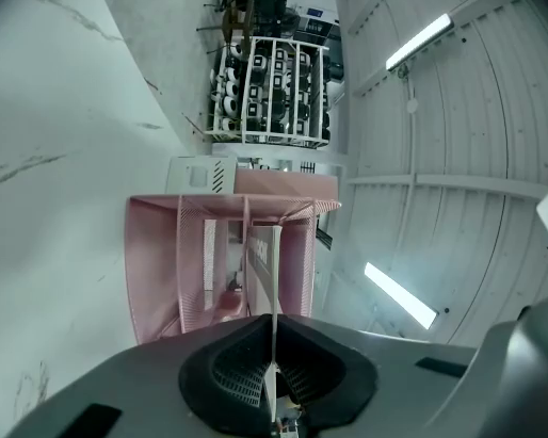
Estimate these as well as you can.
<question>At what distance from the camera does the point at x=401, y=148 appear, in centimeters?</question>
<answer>roughly 193.9 cm</answer>
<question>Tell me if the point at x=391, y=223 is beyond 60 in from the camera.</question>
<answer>yes</answer>
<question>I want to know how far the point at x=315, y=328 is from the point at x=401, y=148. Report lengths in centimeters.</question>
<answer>roughly 285.0 cm</answer>
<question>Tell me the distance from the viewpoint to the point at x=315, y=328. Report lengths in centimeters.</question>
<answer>roughly 7.9 cm</answer>
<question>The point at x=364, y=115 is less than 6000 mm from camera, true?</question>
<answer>yes</answer>
